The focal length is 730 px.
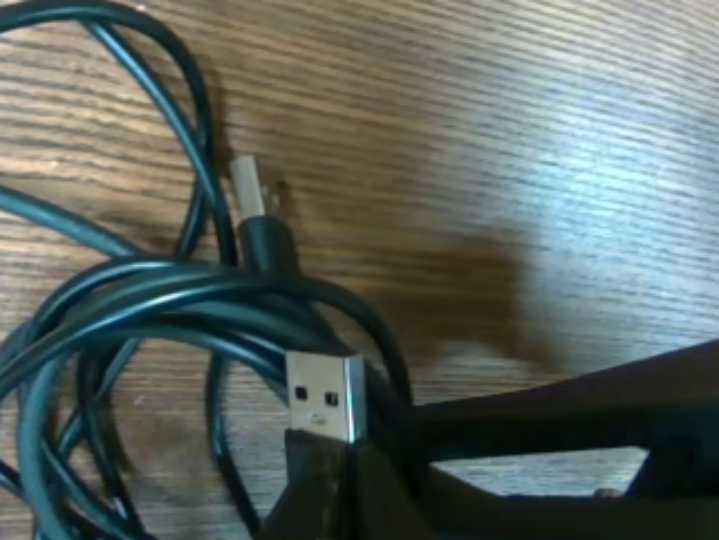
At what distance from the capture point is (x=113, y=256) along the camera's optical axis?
0.458 feet

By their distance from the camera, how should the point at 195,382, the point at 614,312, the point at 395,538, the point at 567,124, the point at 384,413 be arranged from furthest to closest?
the point at 614,312 → the point at 567,124 → the point at 195,382 → the point at 384,413 → the point at 395,538

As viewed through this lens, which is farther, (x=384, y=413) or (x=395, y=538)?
(x=384, y=413)

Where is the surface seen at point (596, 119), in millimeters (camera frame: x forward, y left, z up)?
(182, -60, 38)

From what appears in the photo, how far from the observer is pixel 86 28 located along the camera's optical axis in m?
0.13

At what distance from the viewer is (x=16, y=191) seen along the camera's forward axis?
0.13 m

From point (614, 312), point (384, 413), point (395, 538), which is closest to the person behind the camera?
point (395, 538)

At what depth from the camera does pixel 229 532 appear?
0.565ft

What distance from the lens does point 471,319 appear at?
0.601 ft

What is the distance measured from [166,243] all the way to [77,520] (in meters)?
0.06

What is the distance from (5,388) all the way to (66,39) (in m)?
0.06

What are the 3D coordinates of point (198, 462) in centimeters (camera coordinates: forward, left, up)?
(16.4, 3.6, -4.2)

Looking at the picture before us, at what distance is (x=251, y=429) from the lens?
0.17 metres

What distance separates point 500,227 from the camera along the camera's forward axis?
17.9 centimetres

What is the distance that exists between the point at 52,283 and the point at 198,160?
0.04m

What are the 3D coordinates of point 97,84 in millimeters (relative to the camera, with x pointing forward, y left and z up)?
(132, 49, 34)

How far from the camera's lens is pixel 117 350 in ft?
0.48

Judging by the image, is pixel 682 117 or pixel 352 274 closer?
pixel 352 274

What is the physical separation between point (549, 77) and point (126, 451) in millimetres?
129

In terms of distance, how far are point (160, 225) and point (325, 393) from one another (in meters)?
0.06

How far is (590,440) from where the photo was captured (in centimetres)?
12.7

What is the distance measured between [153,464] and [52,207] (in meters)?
0.06

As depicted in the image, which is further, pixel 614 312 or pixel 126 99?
pixel 614 312
